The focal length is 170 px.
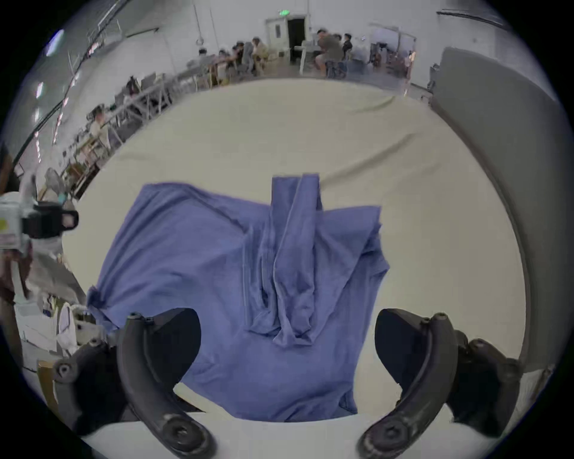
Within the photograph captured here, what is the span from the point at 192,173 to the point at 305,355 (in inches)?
16.91

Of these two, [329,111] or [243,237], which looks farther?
[329,111]

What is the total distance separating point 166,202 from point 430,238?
0.529 metres

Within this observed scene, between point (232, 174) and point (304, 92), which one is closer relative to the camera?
point (232, 174)

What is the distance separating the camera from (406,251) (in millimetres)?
224

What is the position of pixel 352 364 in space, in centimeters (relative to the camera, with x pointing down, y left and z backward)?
(16.8, -8.2, -15.7)

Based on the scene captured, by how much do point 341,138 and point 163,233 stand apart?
0.461 metres

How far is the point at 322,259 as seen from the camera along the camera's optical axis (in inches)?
8.81

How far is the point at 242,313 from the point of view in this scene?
20.0 cm

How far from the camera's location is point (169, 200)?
0.312m

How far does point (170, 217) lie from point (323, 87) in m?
0.946

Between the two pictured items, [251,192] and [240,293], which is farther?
[251,192]

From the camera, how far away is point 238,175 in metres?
0.334

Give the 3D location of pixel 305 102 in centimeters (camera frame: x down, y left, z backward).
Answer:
(-49.0, -7.4, -53.6)

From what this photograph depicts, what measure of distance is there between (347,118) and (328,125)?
3.78 inches

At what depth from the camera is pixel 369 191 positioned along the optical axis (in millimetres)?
286

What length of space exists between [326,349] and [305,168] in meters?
0.312

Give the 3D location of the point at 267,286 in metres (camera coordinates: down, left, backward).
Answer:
(0.072, 0.025, -0.208)

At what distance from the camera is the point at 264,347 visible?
0.177 metres

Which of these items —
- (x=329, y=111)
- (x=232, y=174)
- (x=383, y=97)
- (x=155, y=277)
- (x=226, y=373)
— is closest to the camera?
(x=226, y=373)

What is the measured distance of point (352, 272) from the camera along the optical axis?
0.213m

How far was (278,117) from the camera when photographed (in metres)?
0.471

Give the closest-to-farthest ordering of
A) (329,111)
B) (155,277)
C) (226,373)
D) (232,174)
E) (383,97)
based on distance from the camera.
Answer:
(226,373)
(155,277)
(232,174)
(329,111)
(383,97)
